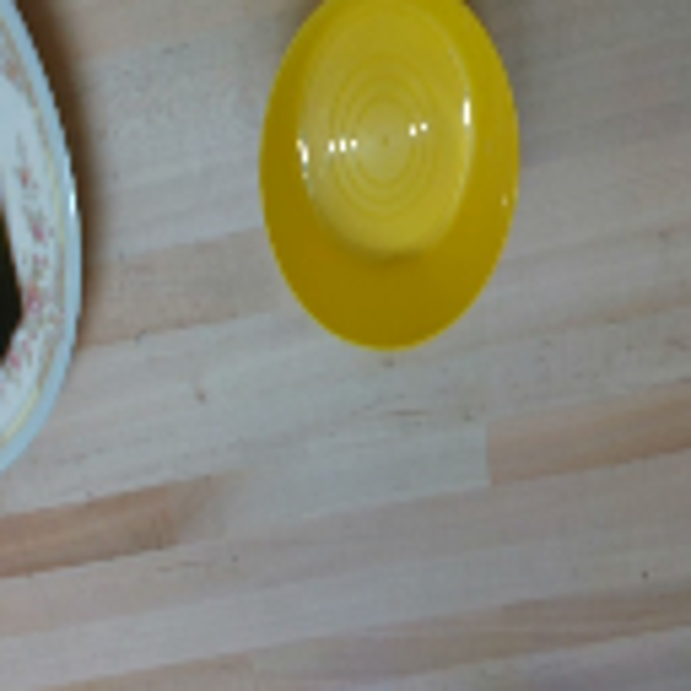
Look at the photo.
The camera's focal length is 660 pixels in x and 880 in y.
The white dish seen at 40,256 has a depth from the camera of 356 mm.
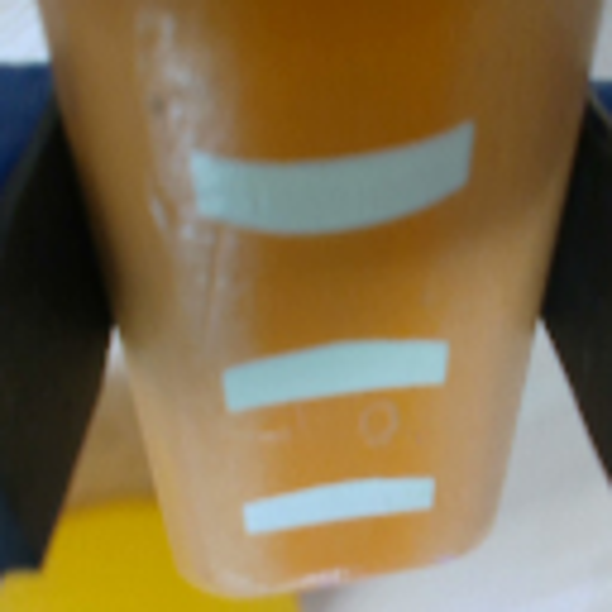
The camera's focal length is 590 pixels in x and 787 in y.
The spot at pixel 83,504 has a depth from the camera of 155 mm.
